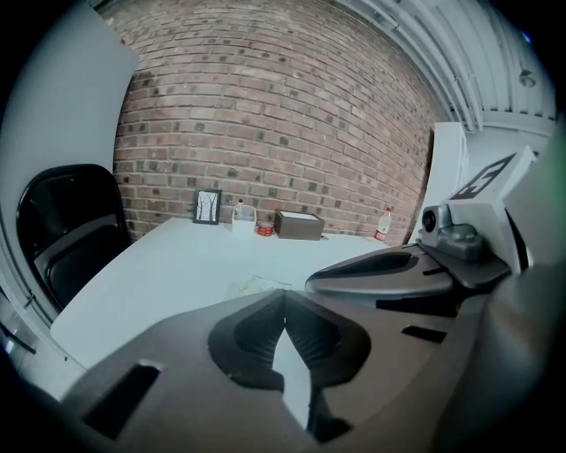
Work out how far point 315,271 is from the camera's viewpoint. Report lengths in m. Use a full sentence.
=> The distance from the camera to point 315,271 is 0.381m.
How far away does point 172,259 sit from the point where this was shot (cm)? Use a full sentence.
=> The distance between the lens and point 172,259 is 28.5cm.
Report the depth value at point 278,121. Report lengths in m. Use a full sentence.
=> Measured from the camera, point 278,121 is 0.490m away.
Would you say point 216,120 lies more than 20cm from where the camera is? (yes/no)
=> Yes.
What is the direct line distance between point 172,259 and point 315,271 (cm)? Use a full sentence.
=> From point 172,259 to point 315,271 it is 40.1cm.
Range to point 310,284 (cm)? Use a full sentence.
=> Point 310,284 is at a depth of 10.2cm.
